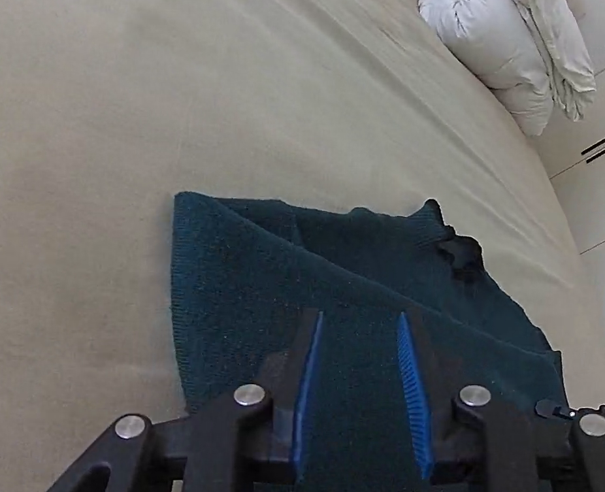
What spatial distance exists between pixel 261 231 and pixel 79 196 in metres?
0.088

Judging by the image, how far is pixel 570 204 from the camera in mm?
1743

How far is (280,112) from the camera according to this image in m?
0.256

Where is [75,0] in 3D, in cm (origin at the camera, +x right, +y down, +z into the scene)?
(-13.0, -12.7, 16.2)

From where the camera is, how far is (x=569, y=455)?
2.29 inches

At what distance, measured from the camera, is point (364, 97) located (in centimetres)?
37.2

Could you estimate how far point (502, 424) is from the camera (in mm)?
67

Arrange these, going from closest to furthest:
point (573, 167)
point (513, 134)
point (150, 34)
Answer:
point (150, 34), point (513, 134), point (573, 167)

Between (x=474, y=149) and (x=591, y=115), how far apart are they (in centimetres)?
184.6

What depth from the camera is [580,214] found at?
167.9 cm

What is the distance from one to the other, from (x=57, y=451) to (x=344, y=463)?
0.410ft

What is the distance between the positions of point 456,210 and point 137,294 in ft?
1.194

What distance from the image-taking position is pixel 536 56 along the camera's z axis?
948 millimetres

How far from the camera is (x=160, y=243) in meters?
0.156

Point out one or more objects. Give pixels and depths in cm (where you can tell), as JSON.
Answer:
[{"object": "rolled white duvet", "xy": [502, 23], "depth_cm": 88.8}, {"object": "beige bedsheet", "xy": [31, 57]}]

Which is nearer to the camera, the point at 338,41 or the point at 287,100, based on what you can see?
the point at 287,100

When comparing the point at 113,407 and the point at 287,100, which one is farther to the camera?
the point at 287,100

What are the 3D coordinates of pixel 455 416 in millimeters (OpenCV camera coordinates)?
(31, 36, 74)
